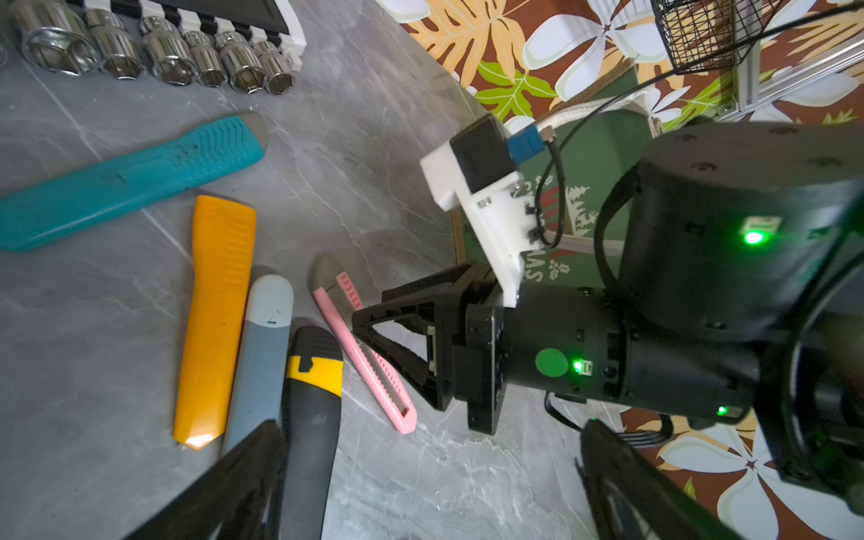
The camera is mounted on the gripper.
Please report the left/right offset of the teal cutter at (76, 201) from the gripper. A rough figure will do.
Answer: 18 centimetres to the left
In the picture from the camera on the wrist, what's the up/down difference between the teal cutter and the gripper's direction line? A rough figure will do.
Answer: 5 centimetres up
